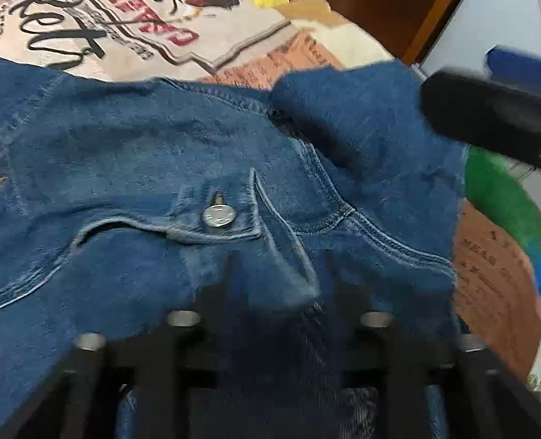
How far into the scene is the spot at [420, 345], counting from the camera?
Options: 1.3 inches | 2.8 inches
2.8 inches
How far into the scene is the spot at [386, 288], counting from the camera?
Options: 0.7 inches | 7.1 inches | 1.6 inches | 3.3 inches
7.1 inches
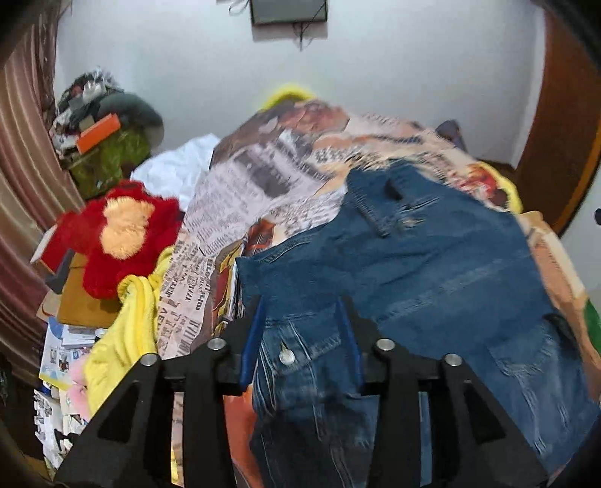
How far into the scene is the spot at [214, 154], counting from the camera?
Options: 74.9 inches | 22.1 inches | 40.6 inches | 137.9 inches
22.1 inches
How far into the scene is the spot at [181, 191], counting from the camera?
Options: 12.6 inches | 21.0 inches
21.0 inches
